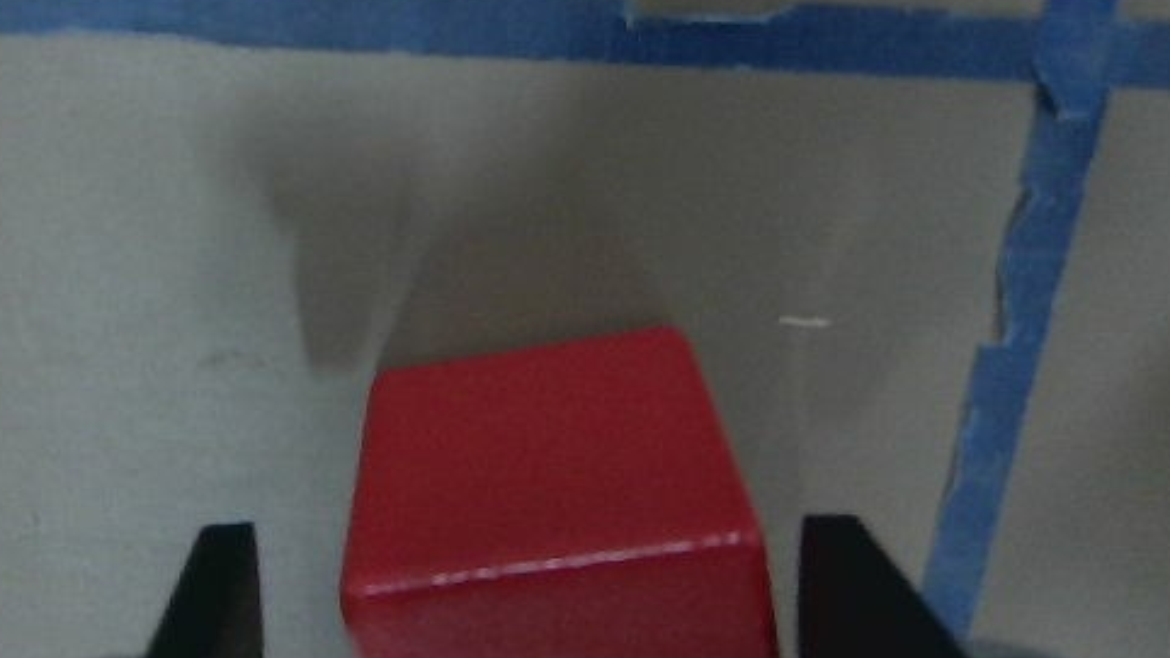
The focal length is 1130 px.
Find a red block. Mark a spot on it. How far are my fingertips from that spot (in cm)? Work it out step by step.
Where the fingertips would meet: pixel (523, 566), depth ≈ 16.0 cm
Red block: pixel (557, 581), depth ≈ 12.8 cm
Forward = object depth − fingertip depth = 12.8 − 16.0 = -3.2 cm
Right of the fingertips ≈ 0.1 cm
Down from the fingertips ≈ -1.0 cm
Straight-line distance = √(forward² + right² + down²) = √((-3.2)² + 0.1² + (-1.0)²) = 3.4 cm
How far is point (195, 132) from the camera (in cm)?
16.1
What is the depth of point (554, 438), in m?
0.150
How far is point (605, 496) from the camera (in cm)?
13.8
